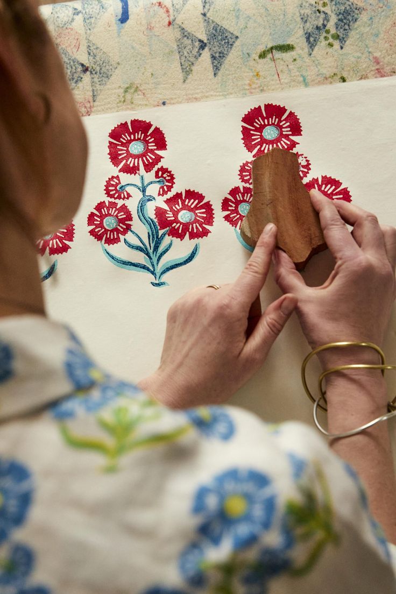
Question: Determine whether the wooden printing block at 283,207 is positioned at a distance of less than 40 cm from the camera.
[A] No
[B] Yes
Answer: [A] No

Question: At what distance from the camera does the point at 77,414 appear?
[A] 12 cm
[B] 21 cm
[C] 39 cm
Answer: [C] 39 cm

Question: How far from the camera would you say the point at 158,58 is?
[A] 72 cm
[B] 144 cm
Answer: [A] 72 cm

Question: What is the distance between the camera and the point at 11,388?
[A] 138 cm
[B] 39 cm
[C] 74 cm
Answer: [B] 39 cm

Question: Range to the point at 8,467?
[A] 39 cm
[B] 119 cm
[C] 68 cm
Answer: [A] 39 cm

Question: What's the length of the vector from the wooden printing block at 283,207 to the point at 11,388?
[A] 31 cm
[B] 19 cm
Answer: [A] 31 cm

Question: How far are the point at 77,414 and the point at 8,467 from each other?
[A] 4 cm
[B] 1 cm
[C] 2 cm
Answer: [A] 4 cm

